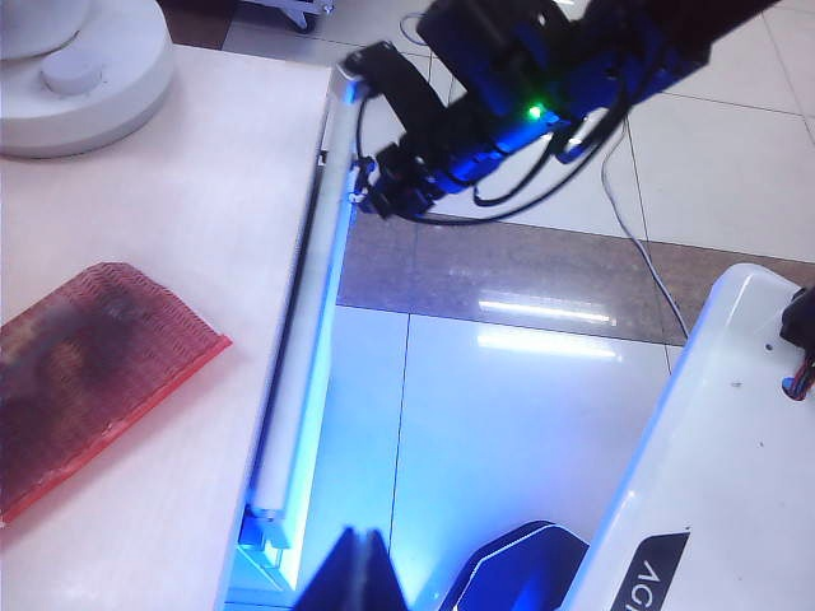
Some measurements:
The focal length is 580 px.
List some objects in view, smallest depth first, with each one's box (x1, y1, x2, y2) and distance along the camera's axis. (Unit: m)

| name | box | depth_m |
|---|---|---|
| red mesh pouch | [0, 263, 230, 524] | 0.373 |
| white round appliance | [0, 0, 173, 158] | 0.454 |

